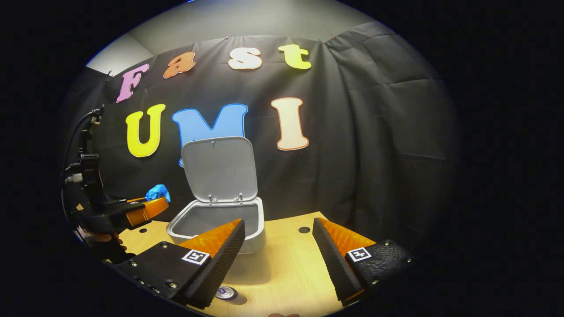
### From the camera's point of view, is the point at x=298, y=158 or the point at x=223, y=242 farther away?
The point at x=298, y=158.

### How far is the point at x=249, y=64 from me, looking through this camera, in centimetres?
56.4 centimetres.

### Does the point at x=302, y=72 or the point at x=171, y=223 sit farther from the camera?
The point at x=302, y=72.

